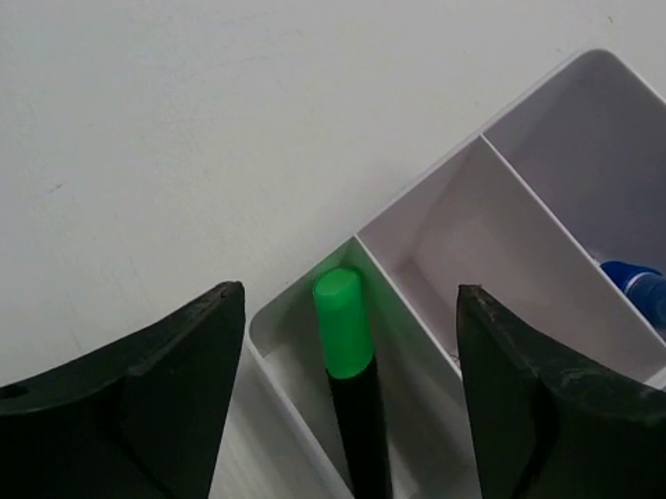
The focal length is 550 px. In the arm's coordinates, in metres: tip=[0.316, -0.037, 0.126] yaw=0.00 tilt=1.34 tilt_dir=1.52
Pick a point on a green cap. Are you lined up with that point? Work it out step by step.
Green cap: at (339, 303)
Where the gripper would land if it went straight down: (323, 335)
Gap right in the image ≈ 0.004 m
Gap up in the image ≈ 0.009 m
Image right, in the arm's axes = (cos(yaw), sin(yaw)) = (cos(0.00), sin(0.00)) = (1.000, 0.000)
Image up, in the arm's axes = (-sin(yaw), cos(yaw)) = (0.000, 1.000)
Move = gap right · image right + gap up · image up = 0.004 · (1.000, 0.000) + 0.009 · (0.000, 1.000) = (0.004, 0.009) m
Goal = tip + move = (0.316, -0.037) + (0.004, 0.009) = (0.320, -0.028) m
Length of the move = √(0.004² + 0.009²) = 0.010 m
Lined up (within 0.02 m)? 0.010 < 0.02, so yes
